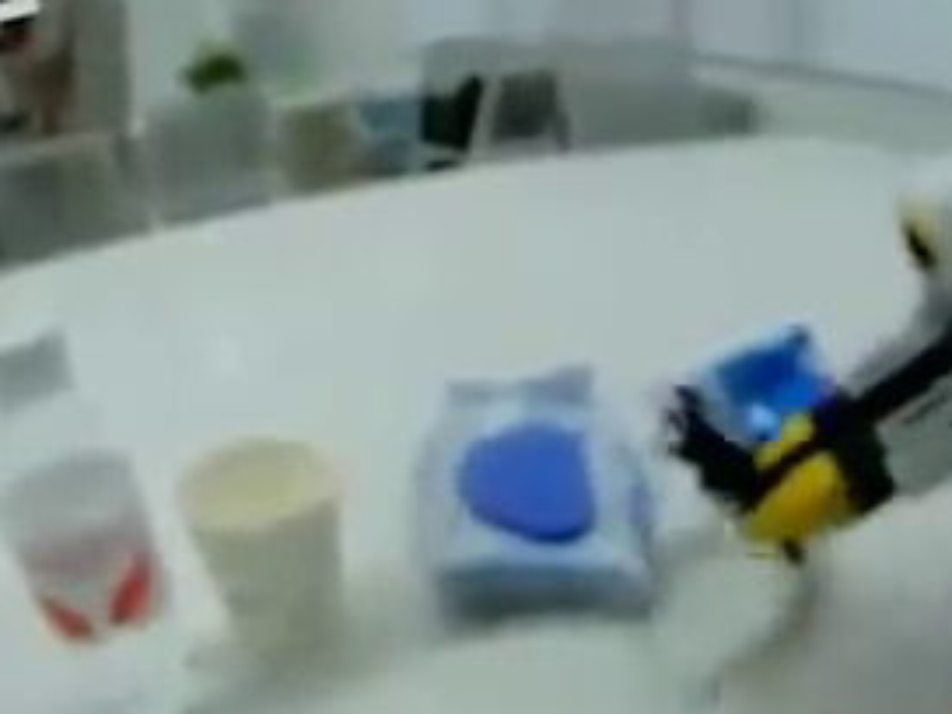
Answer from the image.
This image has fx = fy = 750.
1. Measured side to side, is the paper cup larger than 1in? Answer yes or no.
Yes
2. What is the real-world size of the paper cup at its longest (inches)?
3.8in
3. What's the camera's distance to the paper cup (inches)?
11.9in
